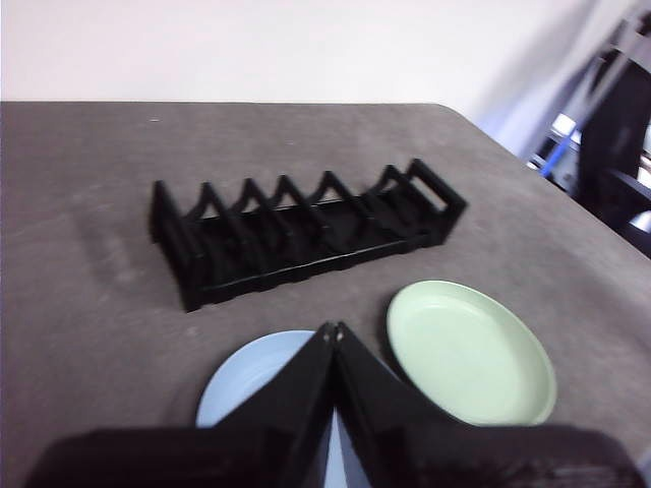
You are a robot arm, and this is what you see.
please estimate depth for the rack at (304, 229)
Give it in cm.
about 55.9 cm

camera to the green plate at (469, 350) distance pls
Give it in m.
about 0.546 m

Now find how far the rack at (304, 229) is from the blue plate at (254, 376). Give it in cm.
about 19.6 cm

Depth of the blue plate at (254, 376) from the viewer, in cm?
about 42.7 cm

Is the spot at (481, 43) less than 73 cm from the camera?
no

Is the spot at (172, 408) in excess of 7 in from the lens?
yes

